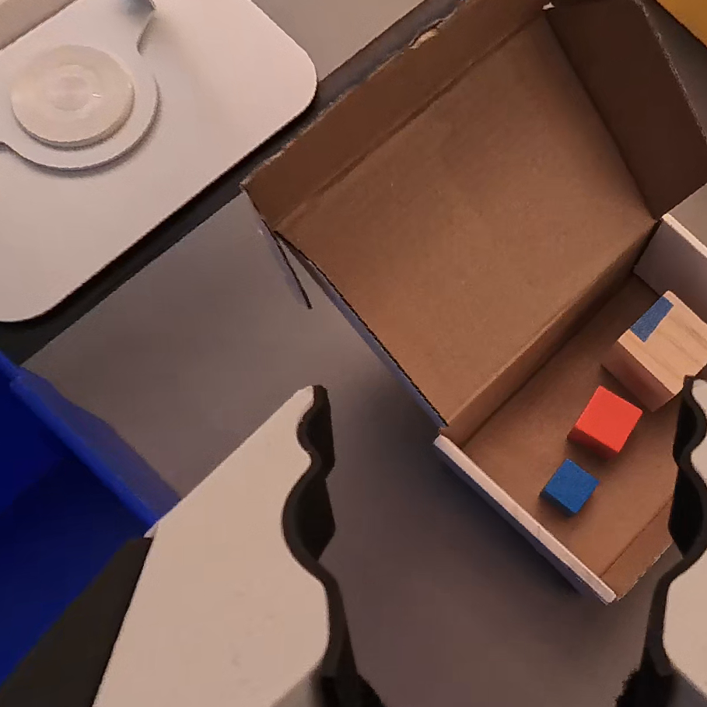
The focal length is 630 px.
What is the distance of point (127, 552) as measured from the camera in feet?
0.310

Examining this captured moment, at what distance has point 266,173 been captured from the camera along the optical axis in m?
0.208

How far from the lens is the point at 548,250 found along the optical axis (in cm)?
27.5

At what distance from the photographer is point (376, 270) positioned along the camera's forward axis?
259mm

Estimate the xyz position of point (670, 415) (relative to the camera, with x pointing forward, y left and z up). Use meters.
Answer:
(0.304, -0.169, -0.032)

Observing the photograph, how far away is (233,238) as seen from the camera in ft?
1.243

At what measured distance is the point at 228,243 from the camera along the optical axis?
37.8cm

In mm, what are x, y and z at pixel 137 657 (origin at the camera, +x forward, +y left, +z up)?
(76, 24, -35)

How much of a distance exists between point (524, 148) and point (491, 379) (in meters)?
0.099

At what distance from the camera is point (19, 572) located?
1.104 feet

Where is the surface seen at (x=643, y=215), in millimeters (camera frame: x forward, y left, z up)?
(284, -138, 66)

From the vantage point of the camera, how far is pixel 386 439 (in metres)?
0.329

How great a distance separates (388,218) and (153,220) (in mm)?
171

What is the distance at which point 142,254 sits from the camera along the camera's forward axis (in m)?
0.388
